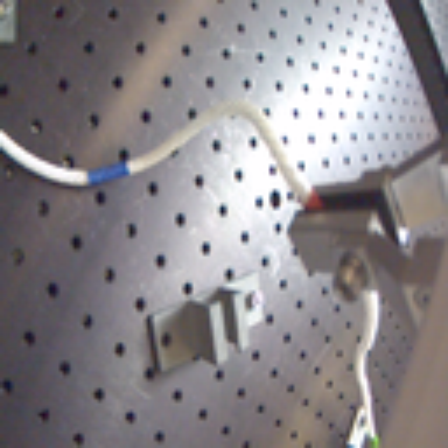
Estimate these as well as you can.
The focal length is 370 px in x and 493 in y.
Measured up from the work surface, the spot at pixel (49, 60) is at 0.0 in.
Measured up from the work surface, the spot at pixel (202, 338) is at 0.7 in.
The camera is 8.4 in above the work surface.
